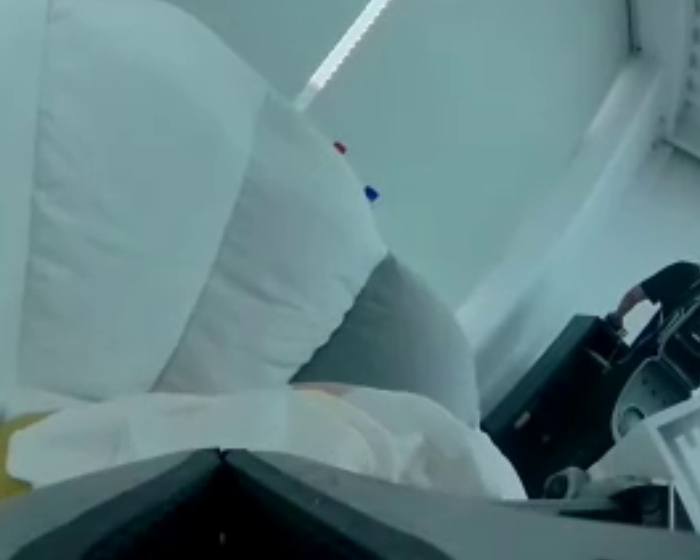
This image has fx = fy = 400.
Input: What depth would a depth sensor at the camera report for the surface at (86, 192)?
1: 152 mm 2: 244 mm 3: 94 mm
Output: 2
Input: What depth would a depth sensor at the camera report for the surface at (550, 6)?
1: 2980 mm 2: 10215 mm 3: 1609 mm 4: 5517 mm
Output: 3
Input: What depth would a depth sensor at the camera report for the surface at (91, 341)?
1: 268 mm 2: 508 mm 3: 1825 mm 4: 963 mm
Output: 1
